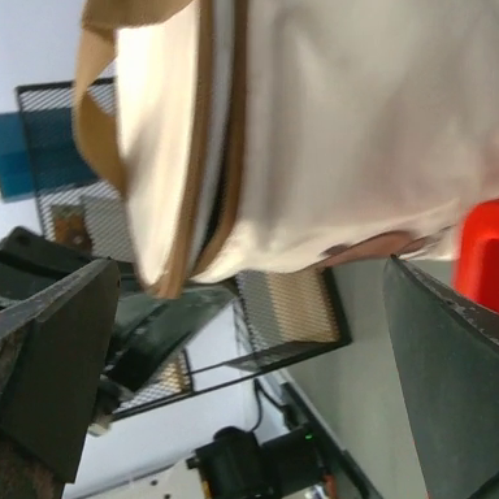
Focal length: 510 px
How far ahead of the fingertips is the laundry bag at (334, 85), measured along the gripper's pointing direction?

2.6 in.

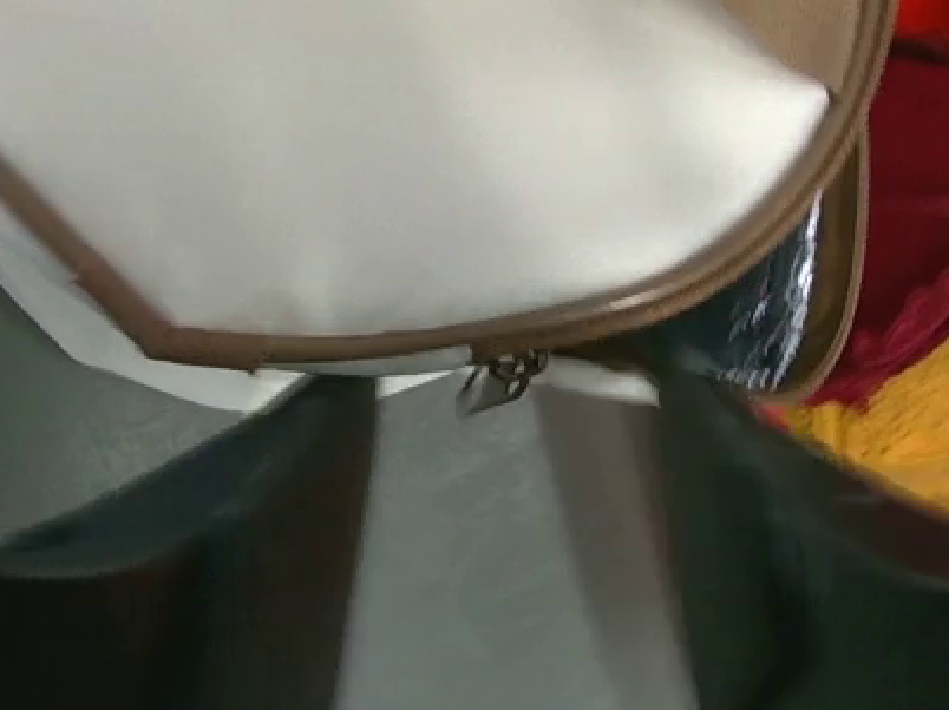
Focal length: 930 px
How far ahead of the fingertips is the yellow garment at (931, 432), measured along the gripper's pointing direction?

3.7 in.

